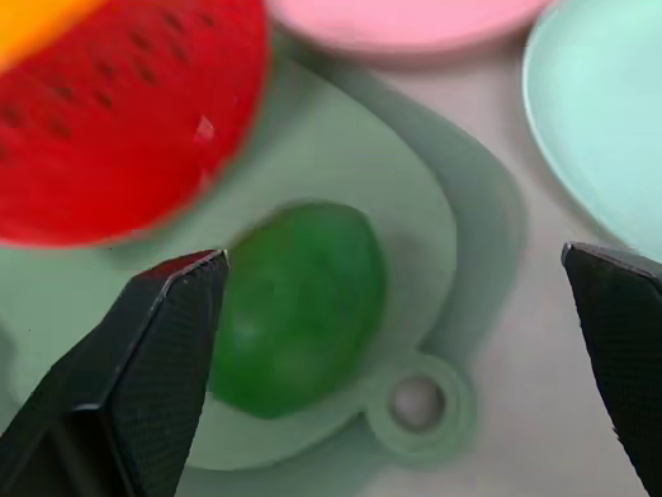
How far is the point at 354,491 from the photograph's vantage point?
0.160 metres

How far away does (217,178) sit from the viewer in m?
0.225

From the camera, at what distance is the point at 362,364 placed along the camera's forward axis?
17.3cm

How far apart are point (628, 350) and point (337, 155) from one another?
0.160 meters

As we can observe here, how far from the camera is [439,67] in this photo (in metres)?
0.241

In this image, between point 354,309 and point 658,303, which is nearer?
point 658,303

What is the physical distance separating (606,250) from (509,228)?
10.5cm

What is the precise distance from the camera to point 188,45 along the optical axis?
0.649ft

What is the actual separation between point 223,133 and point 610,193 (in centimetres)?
16.2

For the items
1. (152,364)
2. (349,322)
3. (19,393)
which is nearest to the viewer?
(152,364)

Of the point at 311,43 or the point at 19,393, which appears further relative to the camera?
the point at 311,43

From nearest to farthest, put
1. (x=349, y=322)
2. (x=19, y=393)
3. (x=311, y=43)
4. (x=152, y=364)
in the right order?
(x=152, y=364)
(x=349, y=322)
(x=19, y=393)
(x=311, y=43)

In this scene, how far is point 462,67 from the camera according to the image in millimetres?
239

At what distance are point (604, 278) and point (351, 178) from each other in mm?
139

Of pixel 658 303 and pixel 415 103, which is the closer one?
pixel 658 303

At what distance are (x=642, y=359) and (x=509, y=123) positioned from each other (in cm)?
16.5

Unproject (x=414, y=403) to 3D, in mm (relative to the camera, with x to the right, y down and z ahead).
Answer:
(27, 51, 166)

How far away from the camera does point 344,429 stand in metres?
0.167

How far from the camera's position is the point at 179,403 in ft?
0.247

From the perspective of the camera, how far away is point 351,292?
0.156 m

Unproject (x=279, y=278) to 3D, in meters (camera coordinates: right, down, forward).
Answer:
(-0.015, 0.009, 0.150)

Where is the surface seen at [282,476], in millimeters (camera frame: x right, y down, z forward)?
(-16, 73, 163)
